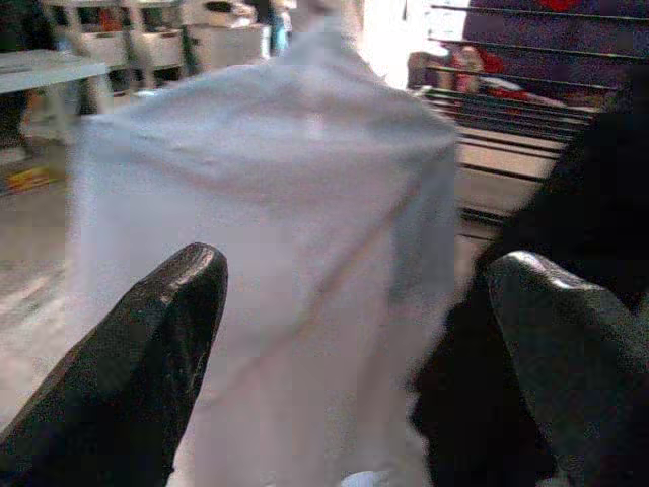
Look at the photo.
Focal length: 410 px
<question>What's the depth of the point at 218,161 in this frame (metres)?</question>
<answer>0.31 m</answer>
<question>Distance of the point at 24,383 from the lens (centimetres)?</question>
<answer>87 cm</answer>
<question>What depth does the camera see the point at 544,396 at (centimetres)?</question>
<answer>8 cm</answer>
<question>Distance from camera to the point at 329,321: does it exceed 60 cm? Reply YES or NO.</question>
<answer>NO</answer>
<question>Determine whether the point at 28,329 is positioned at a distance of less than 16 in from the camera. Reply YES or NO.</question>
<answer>NO</answer>
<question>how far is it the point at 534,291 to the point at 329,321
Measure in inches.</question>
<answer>14 in</answer>
